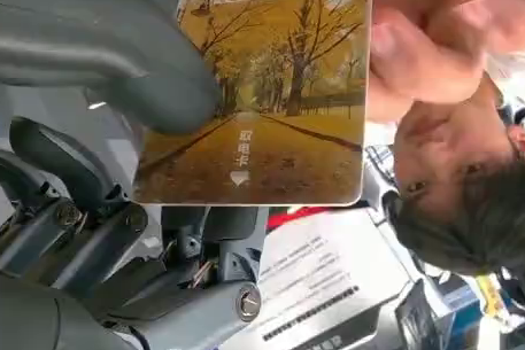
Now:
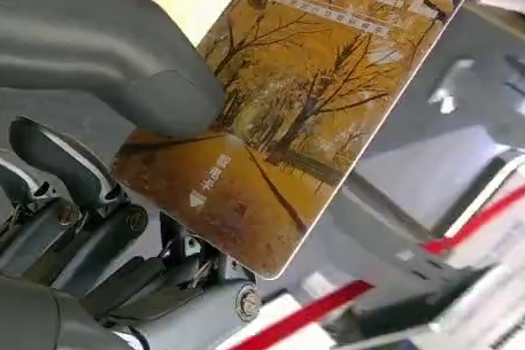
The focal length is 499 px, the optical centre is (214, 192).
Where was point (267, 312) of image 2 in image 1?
hidden
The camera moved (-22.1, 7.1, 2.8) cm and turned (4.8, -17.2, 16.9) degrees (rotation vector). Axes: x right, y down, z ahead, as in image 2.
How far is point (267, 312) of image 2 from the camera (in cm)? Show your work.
Same point in image 1: hidden, so can't triangulate
Depth ≈ 385.6 cm
